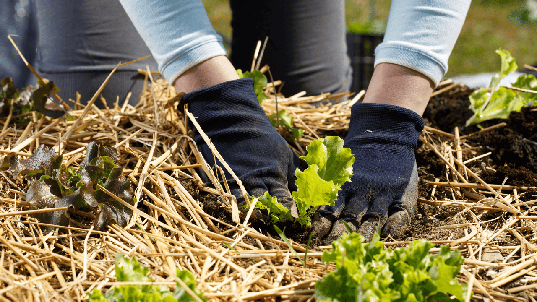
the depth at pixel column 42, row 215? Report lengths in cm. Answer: 40.5 centimeters.
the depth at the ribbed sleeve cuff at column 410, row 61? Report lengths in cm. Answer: 49.3 centimeters.
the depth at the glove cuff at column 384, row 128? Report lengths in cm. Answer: 50.3 centimeters.
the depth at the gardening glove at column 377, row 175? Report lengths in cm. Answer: 47.2 centimeters.
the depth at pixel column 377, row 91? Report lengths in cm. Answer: 51.6 centimeters.
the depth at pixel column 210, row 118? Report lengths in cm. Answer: 51.1 centimeters.
